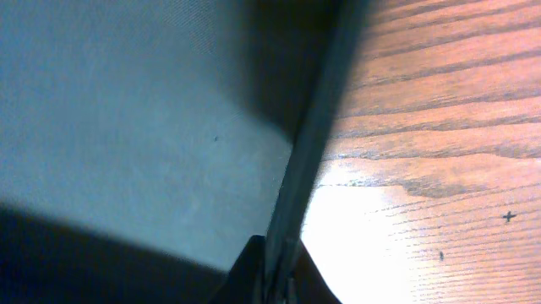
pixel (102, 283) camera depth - 176 millimeters
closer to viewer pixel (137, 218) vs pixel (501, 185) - Pixel (501, 185)
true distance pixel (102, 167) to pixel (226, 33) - 95 millimeters
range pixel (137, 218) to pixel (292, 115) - 105 millimeters
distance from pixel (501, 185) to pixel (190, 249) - 169 millimeters
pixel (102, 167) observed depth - 144 millimeters
